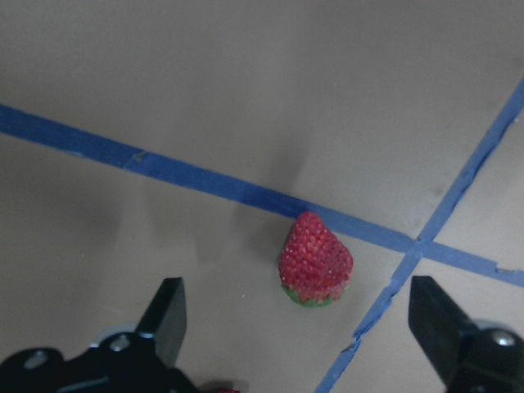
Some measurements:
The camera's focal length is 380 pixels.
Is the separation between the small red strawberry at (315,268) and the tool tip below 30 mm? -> yes
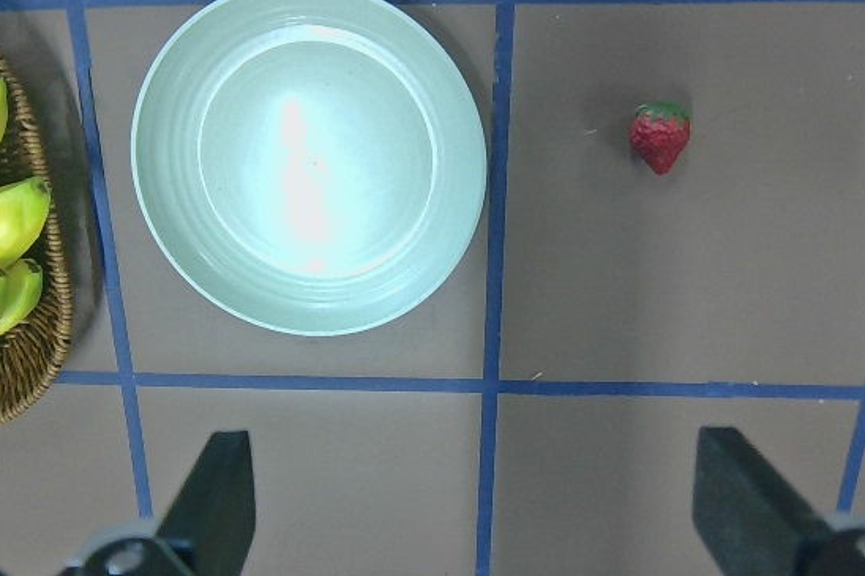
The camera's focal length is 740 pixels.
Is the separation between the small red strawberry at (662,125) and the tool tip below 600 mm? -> yes
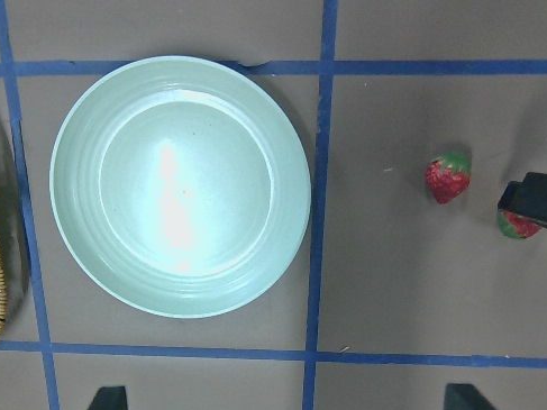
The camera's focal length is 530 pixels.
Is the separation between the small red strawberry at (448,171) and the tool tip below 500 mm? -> yes
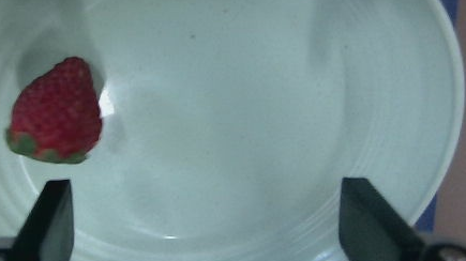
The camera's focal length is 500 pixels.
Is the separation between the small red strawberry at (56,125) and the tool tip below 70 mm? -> yes
